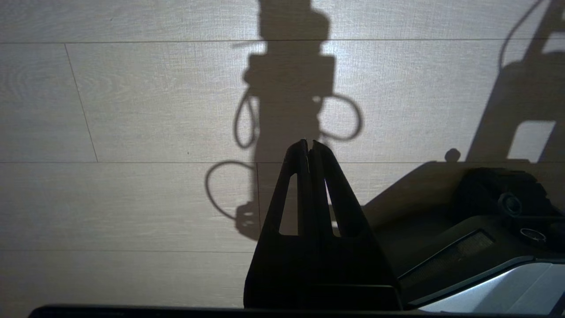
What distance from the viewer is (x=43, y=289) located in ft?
2.11

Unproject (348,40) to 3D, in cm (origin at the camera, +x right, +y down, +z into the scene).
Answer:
(9.7, -18.1, 42.7)

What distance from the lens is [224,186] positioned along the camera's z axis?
0.53 m

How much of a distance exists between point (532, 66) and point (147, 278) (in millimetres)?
808

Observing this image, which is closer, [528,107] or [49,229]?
[528,107]

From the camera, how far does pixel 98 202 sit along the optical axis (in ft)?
1.80

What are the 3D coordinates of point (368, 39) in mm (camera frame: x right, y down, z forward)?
(126, -182, 427)

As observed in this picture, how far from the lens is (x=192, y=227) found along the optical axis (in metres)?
0.57

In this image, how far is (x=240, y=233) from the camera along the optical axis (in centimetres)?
57.0

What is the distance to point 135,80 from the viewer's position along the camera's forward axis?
455 millimetres

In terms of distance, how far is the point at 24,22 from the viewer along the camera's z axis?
0.43m

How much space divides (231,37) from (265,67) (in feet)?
0.22

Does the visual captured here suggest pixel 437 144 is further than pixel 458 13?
Yes

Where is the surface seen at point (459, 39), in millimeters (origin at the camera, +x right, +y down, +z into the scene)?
(262, -181, 425)

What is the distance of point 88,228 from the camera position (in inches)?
22.56

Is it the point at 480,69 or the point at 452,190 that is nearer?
the point at 480,69

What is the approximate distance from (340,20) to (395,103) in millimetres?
155

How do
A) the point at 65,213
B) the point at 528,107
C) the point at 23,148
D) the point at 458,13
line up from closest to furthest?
the point at 458,13 → the point at 528,107 → the point at 23,148 → the point at 65,213

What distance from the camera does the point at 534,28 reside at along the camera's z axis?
1.372 feet

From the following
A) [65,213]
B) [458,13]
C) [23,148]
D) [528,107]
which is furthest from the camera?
[65,213]

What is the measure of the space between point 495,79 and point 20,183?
2.781 ft

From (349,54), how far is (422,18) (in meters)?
0.11

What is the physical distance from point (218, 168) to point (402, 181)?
1.093 feet
